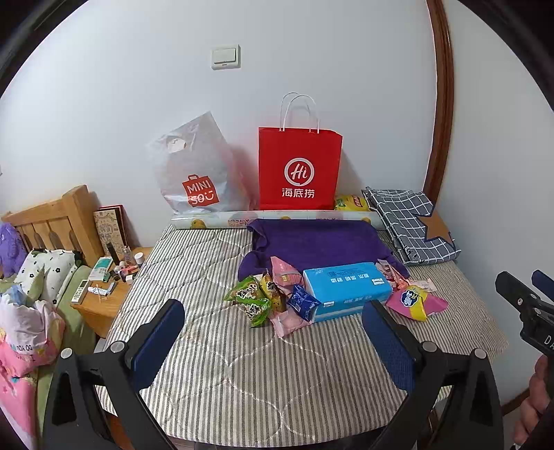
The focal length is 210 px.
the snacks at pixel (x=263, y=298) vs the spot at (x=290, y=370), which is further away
snacks at pixel (x=263, y=298)
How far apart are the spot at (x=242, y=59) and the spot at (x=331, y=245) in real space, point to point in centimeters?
61.6
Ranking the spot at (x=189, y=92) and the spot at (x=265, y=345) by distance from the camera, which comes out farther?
spot at (x=189, y=92)
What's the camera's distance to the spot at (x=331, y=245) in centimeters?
54.4
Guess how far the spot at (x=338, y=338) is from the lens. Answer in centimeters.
32.3
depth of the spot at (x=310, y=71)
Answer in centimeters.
49.7
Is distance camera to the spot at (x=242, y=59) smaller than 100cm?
yes
